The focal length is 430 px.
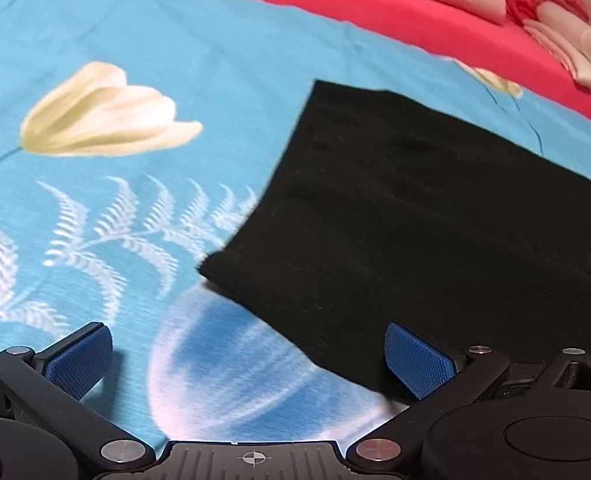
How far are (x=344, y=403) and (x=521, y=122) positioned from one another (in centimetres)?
41.4

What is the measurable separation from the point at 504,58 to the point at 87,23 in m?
0.915

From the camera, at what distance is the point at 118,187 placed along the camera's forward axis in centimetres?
23.2

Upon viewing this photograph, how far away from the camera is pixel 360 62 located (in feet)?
1.408

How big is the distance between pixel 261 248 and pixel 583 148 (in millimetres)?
462

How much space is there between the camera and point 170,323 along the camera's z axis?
17.2 cm

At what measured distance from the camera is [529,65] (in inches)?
34.95

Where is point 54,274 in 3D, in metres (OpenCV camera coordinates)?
(-0.106, 0.016, 0.170)

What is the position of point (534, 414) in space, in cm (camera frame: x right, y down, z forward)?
(4.4, 3.2, 6.5)

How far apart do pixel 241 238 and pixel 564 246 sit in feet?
0.785

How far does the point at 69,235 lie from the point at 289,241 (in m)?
0.111

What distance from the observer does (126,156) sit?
259 mm

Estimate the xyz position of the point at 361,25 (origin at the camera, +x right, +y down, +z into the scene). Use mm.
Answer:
(157, -473, 872)

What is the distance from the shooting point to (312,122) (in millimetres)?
333

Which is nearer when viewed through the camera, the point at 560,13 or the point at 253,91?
the point at 253,91

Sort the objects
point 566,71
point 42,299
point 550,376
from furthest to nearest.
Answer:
point 566,71 → point 42,299 → point 550,376

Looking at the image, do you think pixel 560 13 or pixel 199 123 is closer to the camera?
pixel 199 123

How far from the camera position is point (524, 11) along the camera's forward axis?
1.146m

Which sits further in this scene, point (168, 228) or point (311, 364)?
point (168, 228)

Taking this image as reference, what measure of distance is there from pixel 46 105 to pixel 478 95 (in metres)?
0.450

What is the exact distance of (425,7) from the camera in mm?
874

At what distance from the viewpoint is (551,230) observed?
0.953 feet

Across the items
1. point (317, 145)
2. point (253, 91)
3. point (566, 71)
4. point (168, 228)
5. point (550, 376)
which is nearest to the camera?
point (550, 376)
